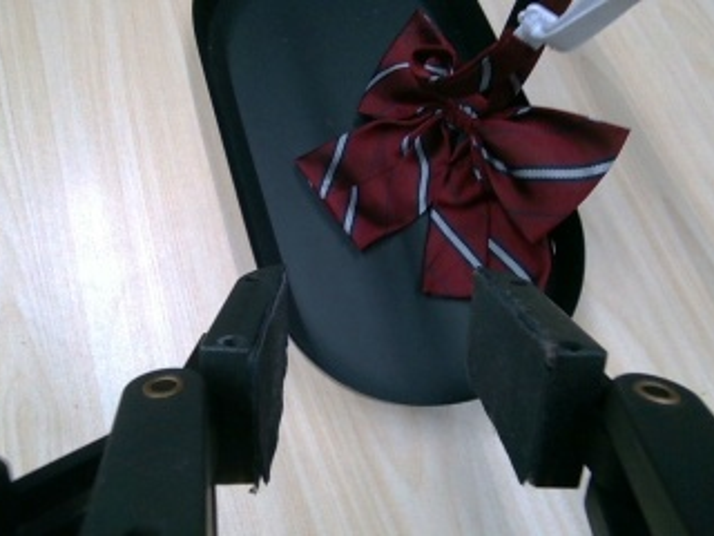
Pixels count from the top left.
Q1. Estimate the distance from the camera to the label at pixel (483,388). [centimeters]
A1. no label in view

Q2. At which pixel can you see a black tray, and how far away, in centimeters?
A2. (306,224), 25.8 centimetres

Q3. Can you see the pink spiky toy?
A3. no

